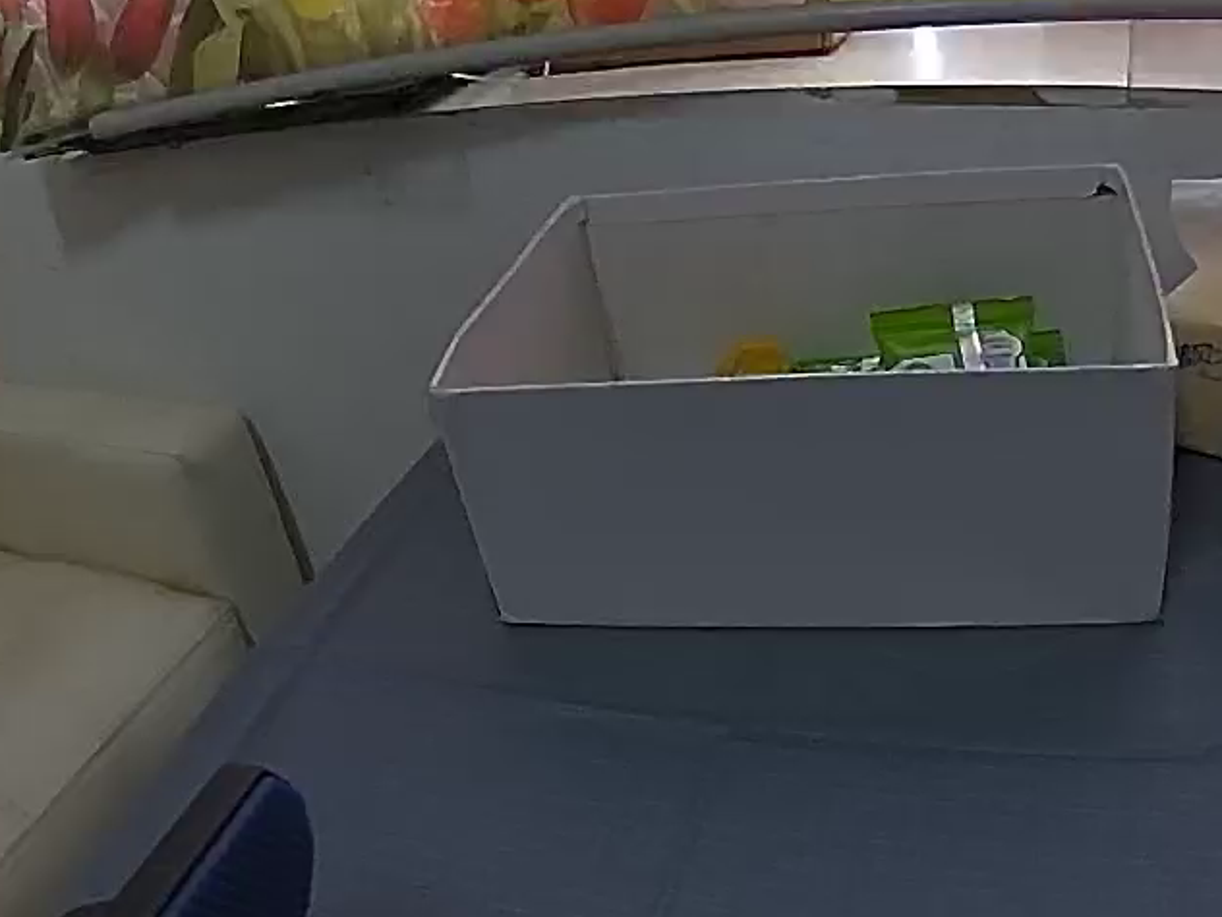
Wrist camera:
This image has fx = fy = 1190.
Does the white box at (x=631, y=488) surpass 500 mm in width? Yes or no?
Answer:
No
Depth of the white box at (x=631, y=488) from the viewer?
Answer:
456 mm
